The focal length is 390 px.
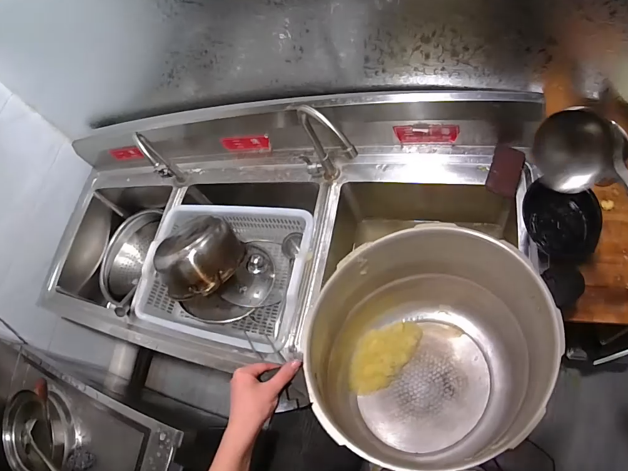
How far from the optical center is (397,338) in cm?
67.8

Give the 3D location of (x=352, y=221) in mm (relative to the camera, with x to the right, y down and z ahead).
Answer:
(102, -36, 1029)

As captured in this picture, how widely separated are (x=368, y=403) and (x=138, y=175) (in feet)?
3.262

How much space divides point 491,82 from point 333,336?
57.2 cm

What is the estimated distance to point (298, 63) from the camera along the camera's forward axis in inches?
33.33

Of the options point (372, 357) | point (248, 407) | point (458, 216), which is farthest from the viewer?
point (458, 216)

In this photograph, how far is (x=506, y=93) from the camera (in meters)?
0.672

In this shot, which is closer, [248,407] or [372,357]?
[248,407]

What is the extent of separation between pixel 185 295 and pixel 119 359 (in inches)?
36.22

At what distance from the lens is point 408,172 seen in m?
0.833

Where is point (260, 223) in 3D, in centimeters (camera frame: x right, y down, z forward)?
(-13.3, -3.0, 95.7)

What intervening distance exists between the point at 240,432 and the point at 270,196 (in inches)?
25.07

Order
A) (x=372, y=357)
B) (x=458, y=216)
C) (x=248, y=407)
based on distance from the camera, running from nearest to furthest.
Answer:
1. (x=248, y=407)
2. (x=372, y=357)
3. (x=458, y=216)

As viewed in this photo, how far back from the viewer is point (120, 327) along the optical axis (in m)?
0.897

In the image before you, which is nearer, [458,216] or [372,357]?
[372,357]

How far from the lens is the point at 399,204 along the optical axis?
0.917 metres

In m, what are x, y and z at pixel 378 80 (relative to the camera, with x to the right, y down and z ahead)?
(0.146, -0.323, 0.762)

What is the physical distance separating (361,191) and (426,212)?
0.172m

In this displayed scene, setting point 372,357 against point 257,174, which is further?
point 257,174

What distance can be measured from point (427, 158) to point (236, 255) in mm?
502

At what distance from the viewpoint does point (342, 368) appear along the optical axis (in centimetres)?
64.2

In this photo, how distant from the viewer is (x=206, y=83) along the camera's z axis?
0.933 m

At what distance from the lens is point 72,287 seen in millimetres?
1298
